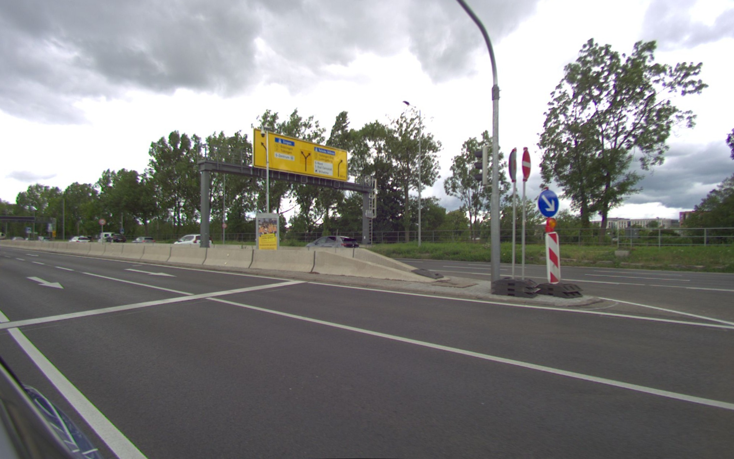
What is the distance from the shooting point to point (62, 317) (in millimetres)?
8259

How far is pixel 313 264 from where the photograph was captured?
12964 mm

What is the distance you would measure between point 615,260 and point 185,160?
69.6 meters

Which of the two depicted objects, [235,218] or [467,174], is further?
[235,218]

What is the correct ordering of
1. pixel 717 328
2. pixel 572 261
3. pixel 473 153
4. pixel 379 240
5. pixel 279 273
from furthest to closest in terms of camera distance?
1. pixel 379 240
2. pixel 473 153
3. pixel 572 261
4. pixel 279 273
5. pixel 717 328

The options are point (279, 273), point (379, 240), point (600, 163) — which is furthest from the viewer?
point (379, 240)

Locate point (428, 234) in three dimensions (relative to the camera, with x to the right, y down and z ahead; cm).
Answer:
(752, 72, 4259)

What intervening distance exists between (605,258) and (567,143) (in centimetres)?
1073

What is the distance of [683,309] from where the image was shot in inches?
281

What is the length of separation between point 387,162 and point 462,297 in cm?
3372

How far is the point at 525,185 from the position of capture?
25.4ft

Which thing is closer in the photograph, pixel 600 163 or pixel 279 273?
pixel 279 273

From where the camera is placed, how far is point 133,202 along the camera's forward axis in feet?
206

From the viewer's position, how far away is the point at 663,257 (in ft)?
66.3

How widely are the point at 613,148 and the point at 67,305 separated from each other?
32872 millimetres

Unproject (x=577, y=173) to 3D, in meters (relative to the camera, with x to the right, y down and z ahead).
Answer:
(16.30, -4.01, 28.79)

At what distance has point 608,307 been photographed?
23.8 feet

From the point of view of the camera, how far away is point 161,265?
20.0 metres

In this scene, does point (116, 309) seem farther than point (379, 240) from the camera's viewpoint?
No

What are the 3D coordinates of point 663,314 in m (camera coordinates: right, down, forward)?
(5.25, 1.45, 6.63)

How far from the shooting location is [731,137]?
2388cm

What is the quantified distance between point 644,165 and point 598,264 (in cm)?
1407

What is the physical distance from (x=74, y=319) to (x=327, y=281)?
649 cm
